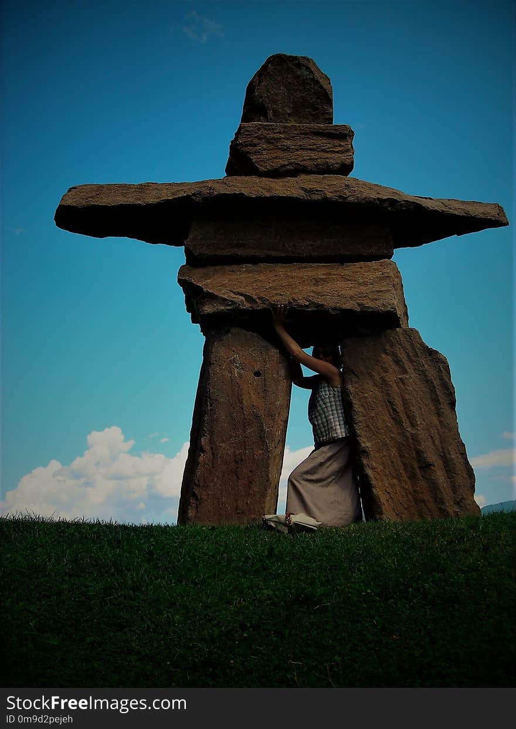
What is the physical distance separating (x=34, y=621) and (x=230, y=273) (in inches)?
178

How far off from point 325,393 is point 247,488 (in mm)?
1521

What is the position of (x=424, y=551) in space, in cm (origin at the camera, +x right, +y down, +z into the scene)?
(149, 168, 684)

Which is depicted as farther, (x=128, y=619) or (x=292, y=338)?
(x=292, y=338)

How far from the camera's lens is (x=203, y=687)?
17.2ft

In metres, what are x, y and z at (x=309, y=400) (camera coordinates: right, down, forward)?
(0.63, 0.44, 9.28)

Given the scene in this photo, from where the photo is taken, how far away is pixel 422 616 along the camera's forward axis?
19.0ft

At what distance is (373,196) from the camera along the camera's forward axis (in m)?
8.92

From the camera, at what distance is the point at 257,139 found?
368 inches

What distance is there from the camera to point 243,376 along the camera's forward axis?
876 centimetres

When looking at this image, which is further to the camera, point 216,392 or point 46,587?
point 216,392

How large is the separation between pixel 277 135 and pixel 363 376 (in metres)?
3.15

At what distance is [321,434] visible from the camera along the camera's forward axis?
9.00m

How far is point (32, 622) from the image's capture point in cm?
602

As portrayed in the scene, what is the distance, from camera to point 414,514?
8516 mm

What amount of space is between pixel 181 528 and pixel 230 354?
2.12 meters

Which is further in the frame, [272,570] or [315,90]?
[315,90]

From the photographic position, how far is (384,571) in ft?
21.3

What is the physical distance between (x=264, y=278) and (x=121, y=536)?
3364mm

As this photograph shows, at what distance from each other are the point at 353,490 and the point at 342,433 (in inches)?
26.6

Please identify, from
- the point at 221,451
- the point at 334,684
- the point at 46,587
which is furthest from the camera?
the point at 221,451

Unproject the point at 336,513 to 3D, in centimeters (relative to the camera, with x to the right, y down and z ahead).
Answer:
(89, 169, 863)

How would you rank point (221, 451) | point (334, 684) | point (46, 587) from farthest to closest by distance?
point (221, 451) > point (46, 587) > point (334, 684)
